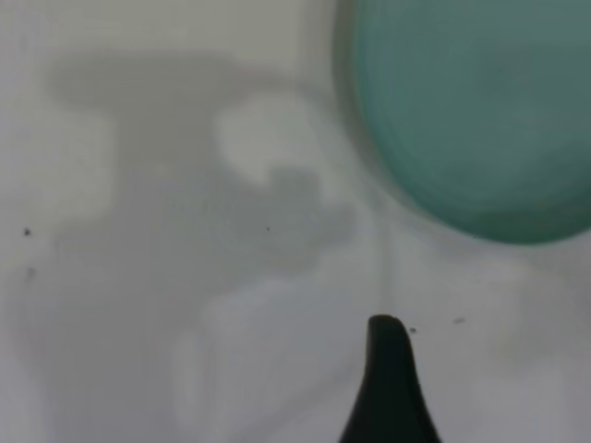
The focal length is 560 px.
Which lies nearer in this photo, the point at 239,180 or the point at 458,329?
the point at 239,180

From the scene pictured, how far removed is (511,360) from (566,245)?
3.06 inches

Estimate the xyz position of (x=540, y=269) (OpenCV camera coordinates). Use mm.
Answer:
(143, 25, 342)

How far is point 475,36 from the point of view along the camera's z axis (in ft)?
1.009

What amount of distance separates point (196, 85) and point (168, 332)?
0.428ft

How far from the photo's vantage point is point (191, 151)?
0.290 m

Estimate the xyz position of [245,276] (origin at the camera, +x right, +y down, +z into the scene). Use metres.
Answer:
(-0.031, 0.026, 0.307)

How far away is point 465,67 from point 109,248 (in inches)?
8.35

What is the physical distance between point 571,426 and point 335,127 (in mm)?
248

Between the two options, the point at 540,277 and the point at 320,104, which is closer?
the point at 320,104

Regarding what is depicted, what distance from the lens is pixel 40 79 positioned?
27.2cm

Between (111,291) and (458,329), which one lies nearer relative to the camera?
(111,291)

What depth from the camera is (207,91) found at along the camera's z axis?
28.7cm

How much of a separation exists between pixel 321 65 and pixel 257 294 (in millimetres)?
128

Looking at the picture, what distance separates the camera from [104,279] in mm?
292

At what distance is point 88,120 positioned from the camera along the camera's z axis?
0.279 metres

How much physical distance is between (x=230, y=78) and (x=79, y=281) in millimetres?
129

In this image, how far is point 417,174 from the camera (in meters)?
0.314

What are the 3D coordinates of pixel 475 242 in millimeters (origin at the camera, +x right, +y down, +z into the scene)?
(101, 8, 331)

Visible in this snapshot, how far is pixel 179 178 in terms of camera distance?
291mm

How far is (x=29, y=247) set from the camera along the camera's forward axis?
0.282 m
